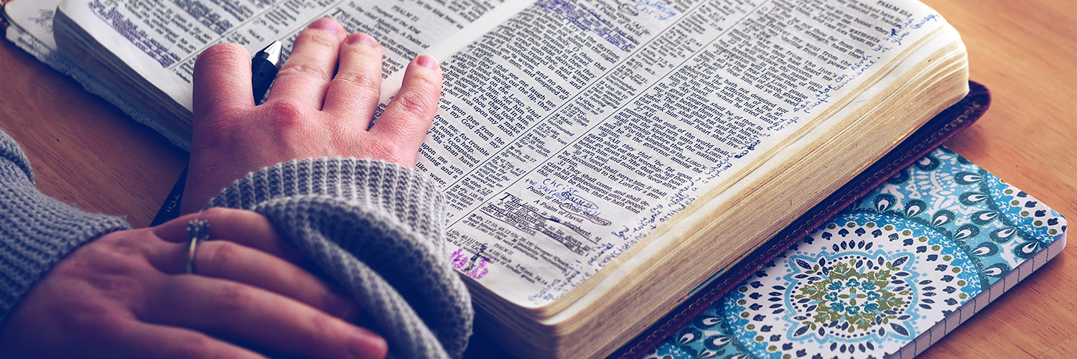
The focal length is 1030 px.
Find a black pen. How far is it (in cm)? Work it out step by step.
Pixel: (260, 88)
Opposite edges: (156, 225), (281, 45)
Span in pixels = sqrt((281 - 156)^2 + (225 - 45)^2) = 219 px
True span: about 9.0 cm
Depth = focal length * true span / span in pixels = 1030 * 9.0 / 219 = 42.3 cm
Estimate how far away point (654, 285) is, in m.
0.36
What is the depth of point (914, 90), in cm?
40.9
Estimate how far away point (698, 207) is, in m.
0.37
